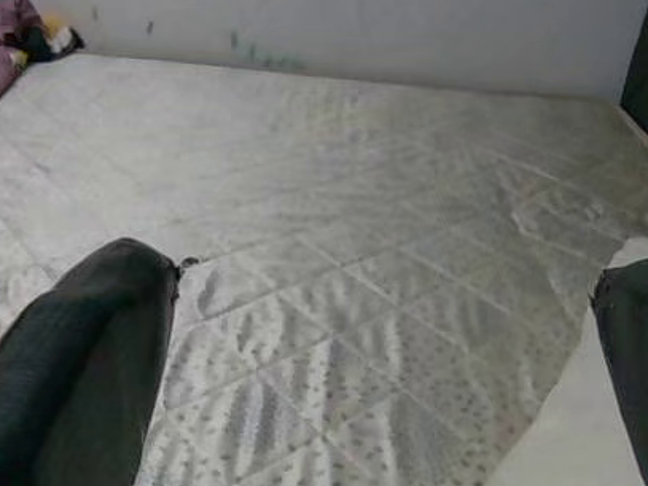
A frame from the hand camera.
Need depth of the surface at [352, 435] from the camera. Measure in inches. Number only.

21.9

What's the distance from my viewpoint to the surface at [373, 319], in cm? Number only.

69.4

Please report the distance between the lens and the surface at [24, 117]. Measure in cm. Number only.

108.9

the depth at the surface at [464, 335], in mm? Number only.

681

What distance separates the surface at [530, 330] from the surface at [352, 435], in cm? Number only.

25.2

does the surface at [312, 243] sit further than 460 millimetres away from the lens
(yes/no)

Yes

